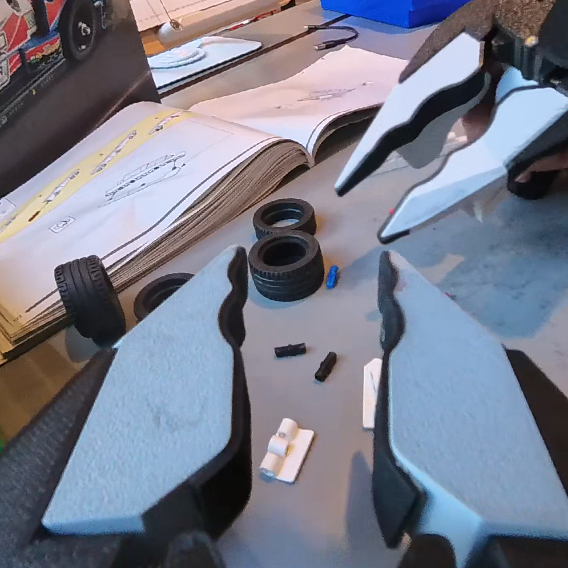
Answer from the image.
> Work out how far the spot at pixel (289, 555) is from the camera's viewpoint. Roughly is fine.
roughly 0.16 m
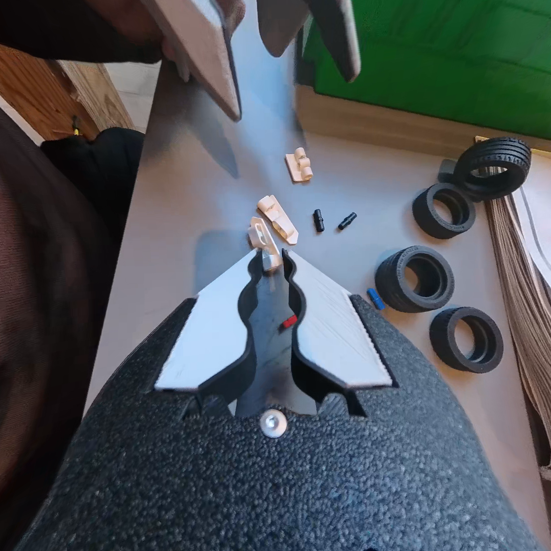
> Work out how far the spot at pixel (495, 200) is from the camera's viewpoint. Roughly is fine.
roughly 0.19 m
